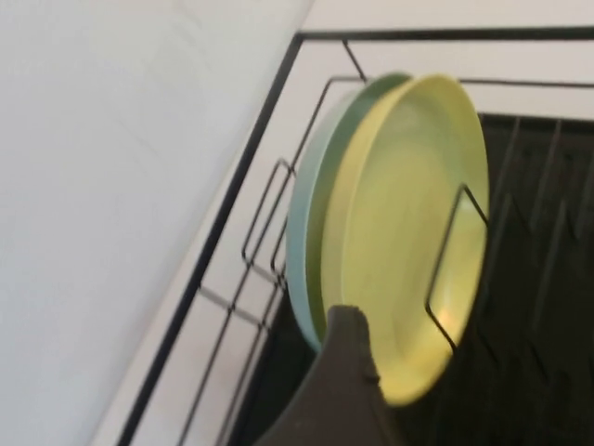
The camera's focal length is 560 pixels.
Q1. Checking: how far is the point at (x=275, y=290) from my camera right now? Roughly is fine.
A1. 52 cm.

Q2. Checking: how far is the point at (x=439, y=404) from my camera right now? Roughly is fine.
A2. 39 cm.

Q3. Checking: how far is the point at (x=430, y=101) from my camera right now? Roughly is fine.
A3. 33 cm.

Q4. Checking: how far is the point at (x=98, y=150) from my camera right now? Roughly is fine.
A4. 49 cm.

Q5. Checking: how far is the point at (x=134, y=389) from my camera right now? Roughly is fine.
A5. 56 cm.

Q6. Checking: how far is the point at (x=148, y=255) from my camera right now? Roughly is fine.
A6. 55 cm.

